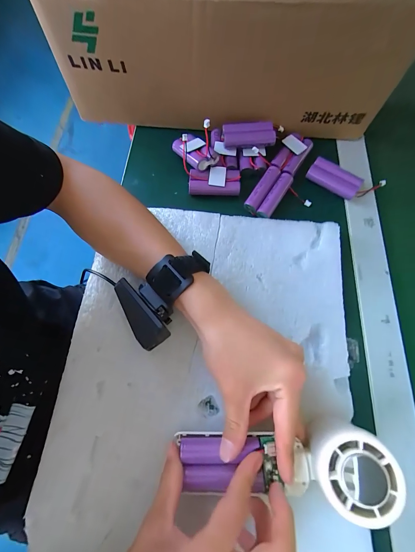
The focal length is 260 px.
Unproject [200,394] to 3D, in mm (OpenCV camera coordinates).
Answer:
(-9, 114, 261)

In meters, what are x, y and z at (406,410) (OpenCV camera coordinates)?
(0.193, 0.130, 0.278)

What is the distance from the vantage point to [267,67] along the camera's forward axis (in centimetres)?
35.7

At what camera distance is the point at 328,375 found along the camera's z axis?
0.274 metres

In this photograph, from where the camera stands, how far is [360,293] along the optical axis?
309 mm

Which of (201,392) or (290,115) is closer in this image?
(201,392)

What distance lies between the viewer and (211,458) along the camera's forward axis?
0.226 metres

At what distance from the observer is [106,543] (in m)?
0.218

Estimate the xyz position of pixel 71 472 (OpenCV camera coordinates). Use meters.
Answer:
(-0.118, 0.169, 0.230)

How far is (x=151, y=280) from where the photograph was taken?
9.10 inches

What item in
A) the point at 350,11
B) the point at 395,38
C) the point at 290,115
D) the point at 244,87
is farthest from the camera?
the point at 290,115

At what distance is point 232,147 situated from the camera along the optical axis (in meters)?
0.338

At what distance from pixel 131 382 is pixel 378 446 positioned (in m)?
0.205

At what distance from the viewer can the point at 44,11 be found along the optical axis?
0.776ft

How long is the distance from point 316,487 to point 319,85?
51.2 cm

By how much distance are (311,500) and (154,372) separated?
16.9 cm

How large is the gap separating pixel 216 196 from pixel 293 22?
185 millimetres

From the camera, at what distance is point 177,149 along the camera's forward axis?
34.5cm

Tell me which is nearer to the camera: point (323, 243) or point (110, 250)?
point (110, 250)

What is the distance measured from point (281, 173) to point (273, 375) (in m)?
0.246

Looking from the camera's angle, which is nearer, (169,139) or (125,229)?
(125,229)

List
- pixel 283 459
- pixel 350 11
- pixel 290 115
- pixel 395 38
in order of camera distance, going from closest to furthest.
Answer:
1. pixel 283 459
2. pixel 350 11
3. pixel 395 38
4. pixel 290 115

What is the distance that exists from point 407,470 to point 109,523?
0.265 meters
